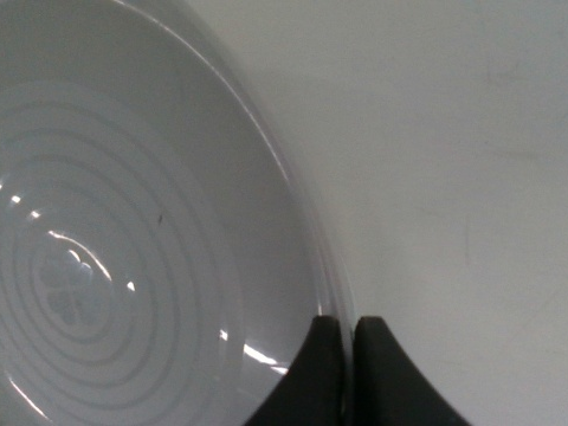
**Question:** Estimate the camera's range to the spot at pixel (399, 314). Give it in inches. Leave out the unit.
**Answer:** 8.7

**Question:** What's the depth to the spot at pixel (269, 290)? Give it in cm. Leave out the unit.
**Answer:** 14.6

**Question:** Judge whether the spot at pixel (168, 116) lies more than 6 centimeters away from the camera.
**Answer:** Yes.

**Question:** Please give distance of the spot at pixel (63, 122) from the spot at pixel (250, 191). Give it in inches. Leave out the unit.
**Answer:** 2.2

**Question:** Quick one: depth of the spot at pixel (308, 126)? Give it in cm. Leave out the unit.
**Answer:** 22.5

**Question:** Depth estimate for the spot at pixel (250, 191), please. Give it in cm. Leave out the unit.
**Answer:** 14.6

